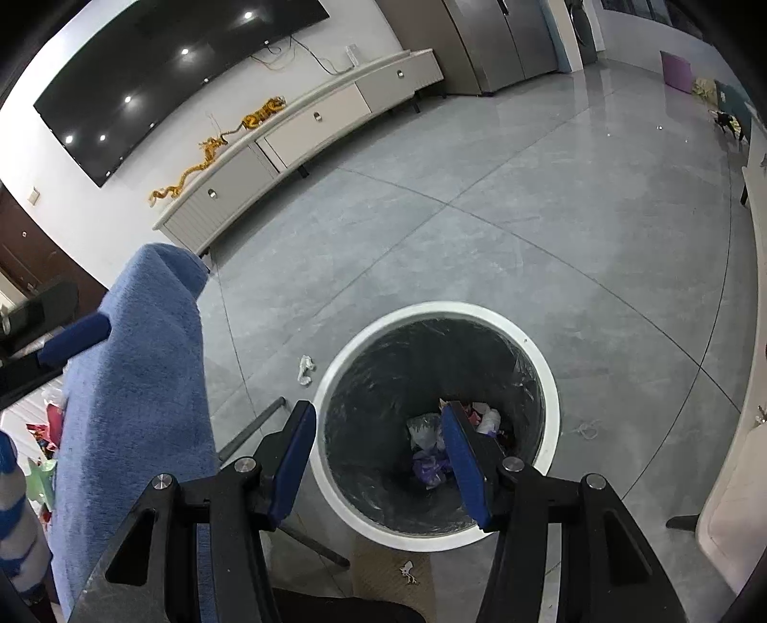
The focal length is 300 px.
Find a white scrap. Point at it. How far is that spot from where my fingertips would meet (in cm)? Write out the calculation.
Where the fingertips would meet: at (381, 414), depth ≈ 12.9 cm
White scrap: at (306, 369), depth ≈ 70.4 cm
Forward = object depth - fingertip depth = 70.4 - 12.9 = 57.5 cm
Right of the fingertips ≈ -18.0 cm
Down from the fingertips ≈ 5.3 cm
Distance = √(forward² + right² + down²) = √(57.5² + (-18.0)² + 5.3²) = 60.5 cm
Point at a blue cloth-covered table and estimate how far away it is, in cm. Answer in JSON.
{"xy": [139, 360], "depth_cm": 22.0}
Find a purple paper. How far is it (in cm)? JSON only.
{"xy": [432, 467], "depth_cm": 38.8}
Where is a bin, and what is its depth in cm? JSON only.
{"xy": [432, 309], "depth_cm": 31.8}
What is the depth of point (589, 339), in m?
0.460
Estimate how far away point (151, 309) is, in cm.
28.2
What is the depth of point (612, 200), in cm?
57.4
